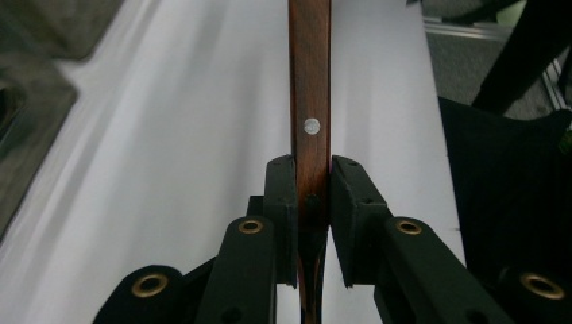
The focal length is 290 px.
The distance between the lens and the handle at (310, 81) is 87 mm.
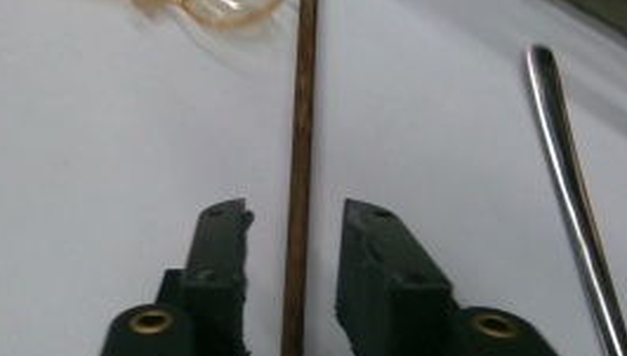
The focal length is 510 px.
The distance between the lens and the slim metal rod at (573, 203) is 152 mm.
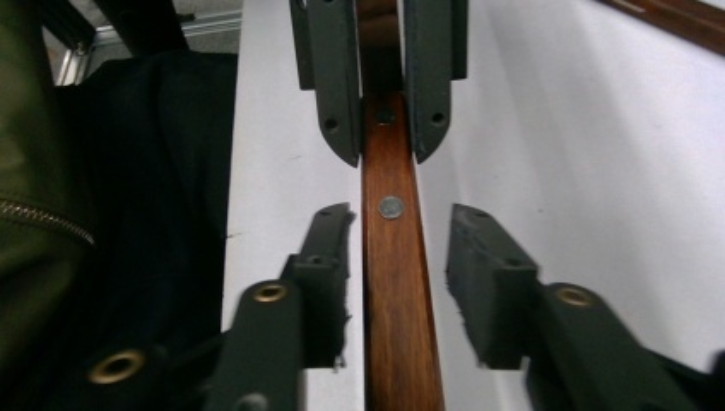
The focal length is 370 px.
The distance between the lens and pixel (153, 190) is 248 mm.
